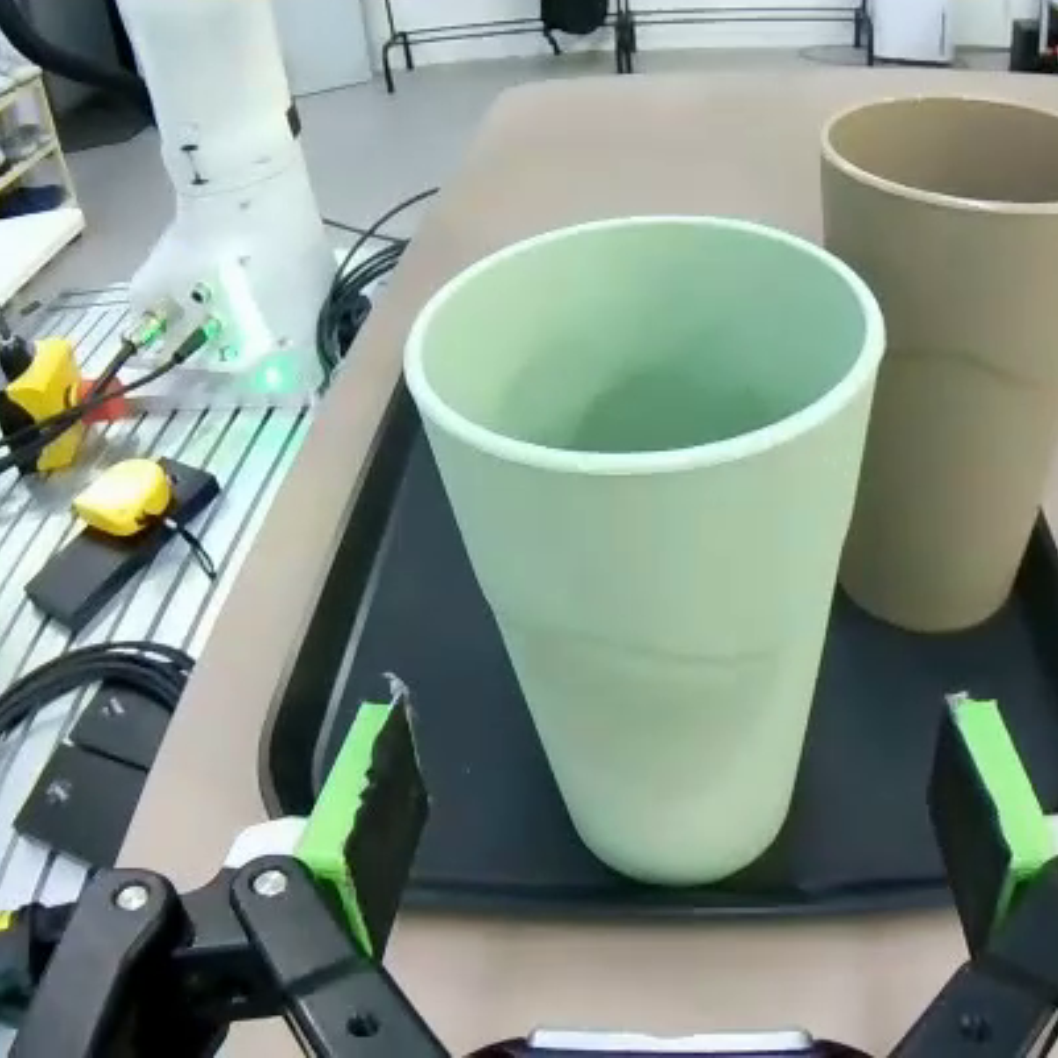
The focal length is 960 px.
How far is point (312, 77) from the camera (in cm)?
378.7
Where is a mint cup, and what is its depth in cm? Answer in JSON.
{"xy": [642, 391], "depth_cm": 22.3}
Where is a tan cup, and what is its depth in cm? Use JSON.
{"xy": [977, 212], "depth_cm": 20.5}
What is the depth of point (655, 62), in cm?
374.7
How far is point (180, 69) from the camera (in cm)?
58.2
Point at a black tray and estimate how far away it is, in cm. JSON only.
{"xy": [402, 610], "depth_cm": 33.4}
